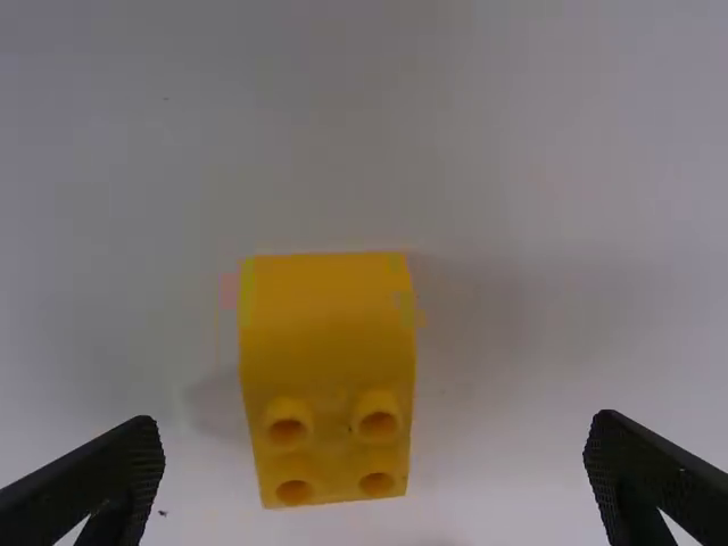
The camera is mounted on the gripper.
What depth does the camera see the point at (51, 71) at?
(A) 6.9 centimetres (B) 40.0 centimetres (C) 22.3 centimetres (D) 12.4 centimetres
A
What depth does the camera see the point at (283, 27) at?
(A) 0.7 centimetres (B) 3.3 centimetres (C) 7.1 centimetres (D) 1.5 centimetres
C
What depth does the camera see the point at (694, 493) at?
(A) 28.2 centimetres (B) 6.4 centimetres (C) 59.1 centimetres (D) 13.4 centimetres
B
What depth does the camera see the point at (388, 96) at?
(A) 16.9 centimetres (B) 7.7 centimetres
B
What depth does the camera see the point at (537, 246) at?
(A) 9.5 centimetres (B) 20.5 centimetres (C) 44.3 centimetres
A
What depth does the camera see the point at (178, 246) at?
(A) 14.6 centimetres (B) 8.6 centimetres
B
